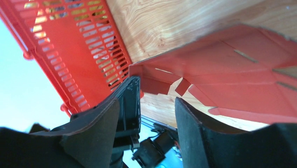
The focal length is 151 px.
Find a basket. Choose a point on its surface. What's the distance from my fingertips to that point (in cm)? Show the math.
Where the fingertips would meet: pixel (141, 101), depth ≈ 14.9 cm
Basket: pixel (70, 45), depth ≈ 37.9 cm
Ahead = object depth - fingertip depth = 37.9 - 14.9 = 23.0 cm
Right of the fingertips ≈ -18.9 cm
Down from the fingertips ≈ -11.3 cm
Straight-line distance = √(ahead² + right² + down²) = √(23.0² + (-18.9)² + (-11.3)²) = 31.8 cm
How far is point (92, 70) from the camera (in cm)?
41.8
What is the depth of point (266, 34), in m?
0.17
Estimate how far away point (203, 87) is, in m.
0.30
